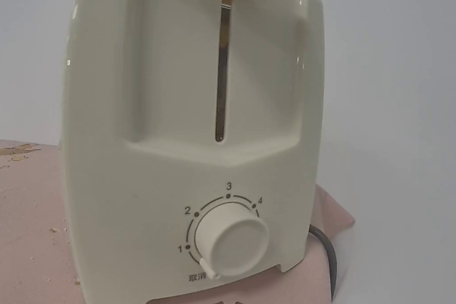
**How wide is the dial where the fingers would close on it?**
32 mm

